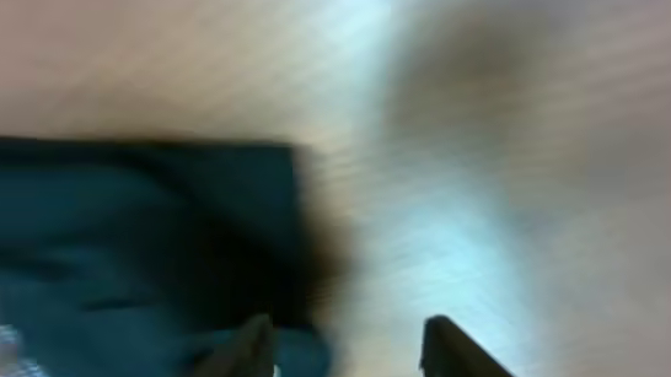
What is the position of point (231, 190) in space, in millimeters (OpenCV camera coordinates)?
(-56, 1, 218)

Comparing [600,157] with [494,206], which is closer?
[600,157]

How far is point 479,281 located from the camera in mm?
214

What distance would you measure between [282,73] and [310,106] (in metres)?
0.021

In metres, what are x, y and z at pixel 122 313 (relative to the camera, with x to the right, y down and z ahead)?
(-0.116, 0.069, 0.220)

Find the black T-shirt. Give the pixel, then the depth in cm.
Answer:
(118, 253), 21.3 cm

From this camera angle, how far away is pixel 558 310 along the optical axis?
20.9cm

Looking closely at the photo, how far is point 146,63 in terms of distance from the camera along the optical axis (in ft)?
0.685

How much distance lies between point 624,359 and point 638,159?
0.118 m

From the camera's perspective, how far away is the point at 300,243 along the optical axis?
229mm

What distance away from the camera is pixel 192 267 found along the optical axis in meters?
0.214

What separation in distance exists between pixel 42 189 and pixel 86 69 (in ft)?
0.230

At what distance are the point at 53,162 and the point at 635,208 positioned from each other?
0.301m

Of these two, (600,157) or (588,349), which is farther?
(588,349)

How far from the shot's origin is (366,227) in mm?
217

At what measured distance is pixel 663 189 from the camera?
171 mm

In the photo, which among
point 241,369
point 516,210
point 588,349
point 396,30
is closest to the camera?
point 241,369

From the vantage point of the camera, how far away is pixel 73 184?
0.219 metres
